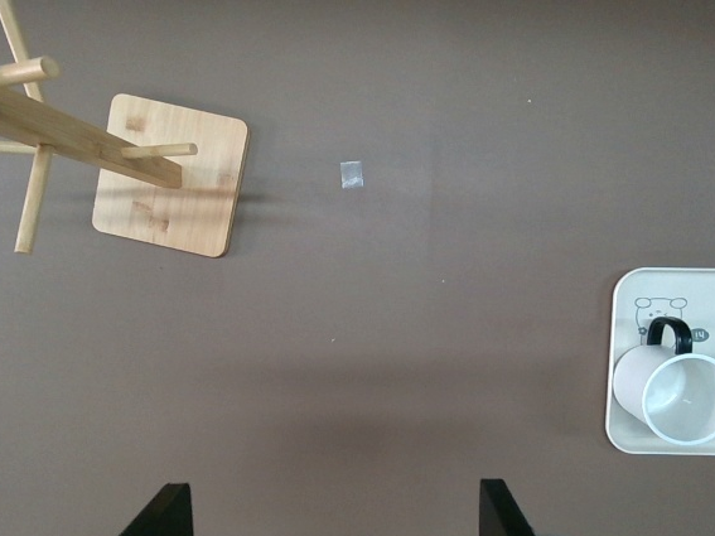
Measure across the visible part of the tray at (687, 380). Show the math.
Actual span ≈ 22.1 cm
Endpoints: (687, 455), (689, 269)
Span in the image = √((689 - 687)² + (455 - 269)²) = 186 px
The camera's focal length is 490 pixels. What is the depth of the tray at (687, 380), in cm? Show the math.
Distance from the camera = focal length × actual span / span in the image = 490 × 22.1 / 186 = 58.2 cm
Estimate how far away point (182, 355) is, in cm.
59.2
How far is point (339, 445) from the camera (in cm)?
59.5
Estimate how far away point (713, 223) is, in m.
0.555
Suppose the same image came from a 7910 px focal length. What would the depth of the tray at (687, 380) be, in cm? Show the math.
Distance from the camera = focal length × actual span / span in the image = 7910 × 22.1 / 186 = 939.8 cm
